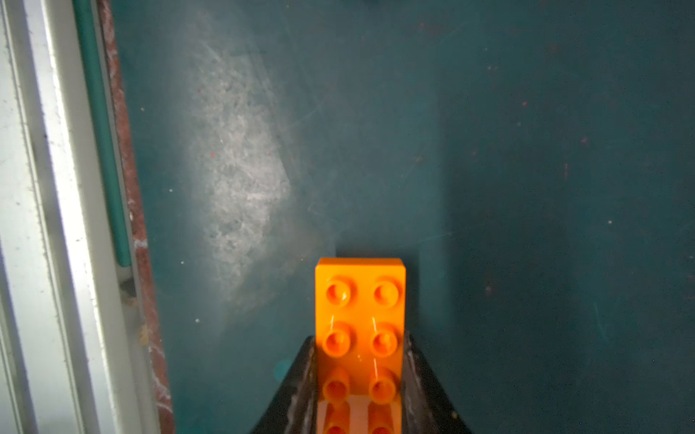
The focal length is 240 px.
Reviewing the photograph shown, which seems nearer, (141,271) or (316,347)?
(316,347)

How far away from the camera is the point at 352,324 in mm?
83

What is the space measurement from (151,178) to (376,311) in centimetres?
10.7

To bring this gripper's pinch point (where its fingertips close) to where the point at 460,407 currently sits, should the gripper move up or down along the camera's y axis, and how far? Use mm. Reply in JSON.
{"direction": "down", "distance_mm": 30}

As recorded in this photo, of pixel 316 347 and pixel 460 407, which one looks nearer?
pixel 316 347

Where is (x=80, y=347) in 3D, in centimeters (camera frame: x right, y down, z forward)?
(-12.4, 5.7, 11.3)

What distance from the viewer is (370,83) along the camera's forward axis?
0.100 m

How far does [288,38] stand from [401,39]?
0.046 m

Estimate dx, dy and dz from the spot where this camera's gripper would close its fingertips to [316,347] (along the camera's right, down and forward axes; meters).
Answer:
(-0.016, -0.009, -0.011)

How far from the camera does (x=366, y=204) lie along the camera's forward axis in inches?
4.08

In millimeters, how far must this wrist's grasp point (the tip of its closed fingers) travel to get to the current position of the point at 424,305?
34

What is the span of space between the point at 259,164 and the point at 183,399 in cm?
10.7

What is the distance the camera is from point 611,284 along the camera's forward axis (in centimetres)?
10.4

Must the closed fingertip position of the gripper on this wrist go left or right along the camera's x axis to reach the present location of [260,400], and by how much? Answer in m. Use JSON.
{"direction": "left", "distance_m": 0.045}

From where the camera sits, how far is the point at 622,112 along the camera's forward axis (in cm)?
9.9

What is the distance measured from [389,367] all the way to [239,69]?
0.121m

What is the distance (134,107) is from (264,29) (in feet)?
0.206

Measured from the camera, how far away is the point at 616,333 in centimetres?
10.6

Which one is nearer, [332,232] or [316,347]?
[316,347]

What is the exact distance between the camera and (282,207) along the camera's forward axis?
10.4 cm

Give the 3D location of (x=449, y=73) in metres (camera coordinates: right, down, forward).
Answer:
(0.042, -0.054, 0.099)

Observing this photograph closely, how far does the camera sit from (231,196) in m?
0.104

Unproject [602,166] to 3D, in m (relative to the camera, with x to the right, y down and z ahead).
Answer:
(0.106, -0.019, 0.101)

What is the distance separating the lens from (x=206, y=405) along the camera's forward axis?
0.369ft

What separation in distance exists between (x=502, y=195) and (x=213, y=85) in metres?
0.128
